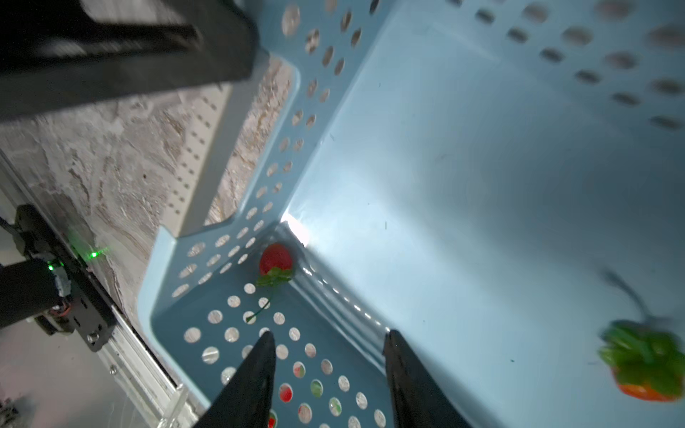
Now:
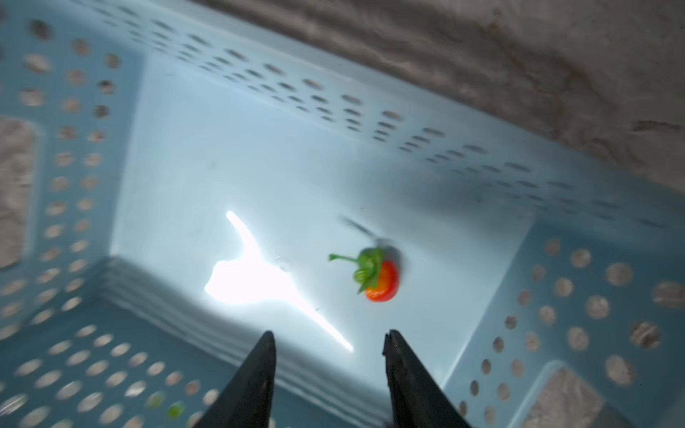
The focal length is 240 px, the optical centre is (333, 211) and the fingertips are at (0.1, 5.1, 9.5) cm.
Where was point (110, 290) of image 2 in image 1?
[267, 251]
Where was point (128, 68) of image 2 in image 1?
[378, 15]
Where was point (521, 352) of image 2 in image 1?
out of view
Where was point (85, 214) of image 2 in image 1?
[282, 177]
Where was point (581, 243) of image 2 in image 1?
out of view
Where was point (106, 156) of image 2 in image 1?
[319, 119]
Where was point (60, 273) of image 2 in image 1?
[247, 232]
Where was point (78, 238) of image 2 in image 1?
[269, 200]
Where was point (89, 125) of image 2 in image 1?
[326, 81]
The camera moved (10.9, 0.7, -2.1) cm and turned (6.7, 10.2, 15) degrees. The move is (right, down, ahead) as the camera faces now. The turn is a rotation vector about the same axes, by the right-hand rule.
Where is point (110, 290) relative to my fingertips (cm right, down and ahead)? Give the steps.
Same point in image 1: (267, 251)
Lens distortion: small
Without the rotation = (267, 251) rotated by (-6.7, -10.2, -15) degrees = (234, 307)
Disparity in x = 234 - 110 = 124 px
Pixels from centre = 234 - 333 = -99 px
Depth = (focal length * move right - pixels from centre * move ahead) / disparity = (240 * 10.9 - (-99) * (-2.1)) / 124 = (2616 - 207.9) / 124 = 2408.1 / 124 = 19.4 cm
Right of the camera: about -18.1 cm
Down from the camera: about 6.0 cm
From the fingertips = (right, down, depth) - fingertips = (-18.1, 6.0, 19.4) - (0.1, 5.1, 9.5) = (-18.2, 0.9, 9.9) cm
Between the fingers? no
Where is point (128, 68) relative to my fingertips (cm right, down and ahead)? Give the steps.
Same point in image 1: (378, 15)
Lens distortion: small
Without the rotation = (378, 15) rotated by (-6.7, -10.2, -15) degrees = (289, 58)
Disparity in x = 289 - 128 = 161 px
Pixels from centre = 289 - 333 = -44 px
Depth = (focal length * move right - pixels from centre * move ahead) / disparity = (240 * 10.9 - (-44) * (-2.1)) / 161 = (2616 - 92.4) / 161 = 2523.6 / 161 = 15.7 cm
Right of the camera: about -13.5 cm
Down from the camera: about -8.7 cm
From the fingertips = (right, down, depth) - fingertips = (-13.5, -8.7, 15.7) - (0.1, 5.1, 9.5) = (-13.6, -13.8, 6.2) cm
Between the fingers? no
